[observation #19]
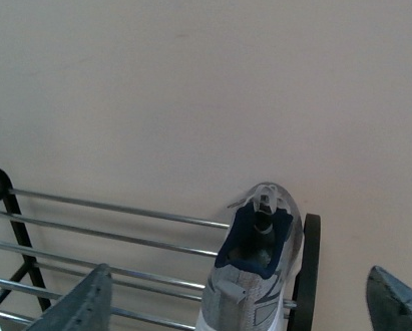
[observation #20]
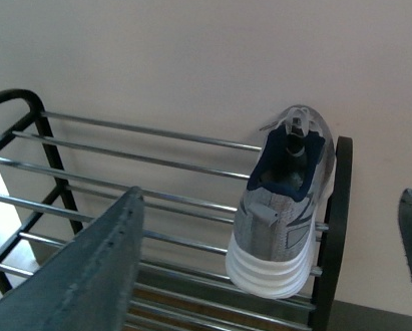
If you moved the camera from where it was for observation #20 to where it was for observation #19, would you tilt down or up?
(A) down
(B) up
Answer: B
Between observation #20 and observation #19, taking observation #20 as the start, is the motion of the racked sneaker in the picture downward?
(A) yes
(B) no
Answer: A
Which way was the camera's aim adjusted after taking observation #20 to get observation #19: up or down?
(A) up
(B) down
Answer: A
